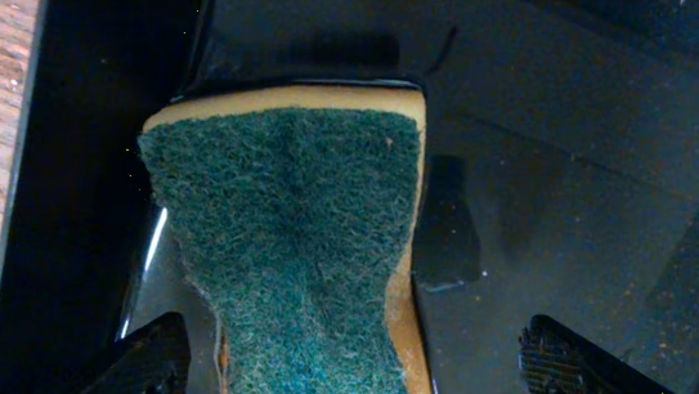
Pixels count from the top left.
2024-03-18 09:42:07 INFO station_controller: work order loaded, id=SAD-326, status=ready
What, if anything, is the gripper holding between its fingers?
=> Nothing; its fingers are open.
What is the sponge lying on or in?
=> The sponge is lying in a wet, black, tray-like container.
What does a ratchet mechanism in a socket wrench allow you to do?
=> It lets you keep turning a fastener one way by swinging the handle back and forth without removing the wrench.
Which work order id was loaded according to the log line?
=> SAD-326
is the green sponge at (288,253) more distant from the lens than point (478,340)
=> no
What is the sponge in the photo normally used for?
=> Scrubbing and washing dishes or surfaces.
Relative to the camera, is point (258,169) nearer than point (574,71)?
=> yes
